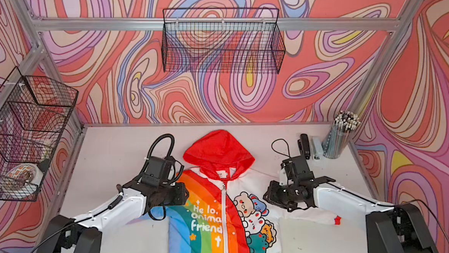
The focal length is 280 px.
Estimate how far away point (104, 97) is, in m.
1.153
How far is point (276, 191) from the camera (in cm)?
85.1
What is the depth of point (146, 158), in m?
0.730
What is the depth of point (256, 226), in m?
0.914
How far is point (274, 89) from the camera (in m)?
1.138
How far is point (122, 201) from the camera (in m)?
0.587
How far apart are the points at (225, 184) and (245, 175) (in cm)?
8.6
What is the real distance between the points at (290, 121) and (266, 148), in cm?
21.8
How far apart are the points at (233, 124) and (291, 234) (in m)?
0.548
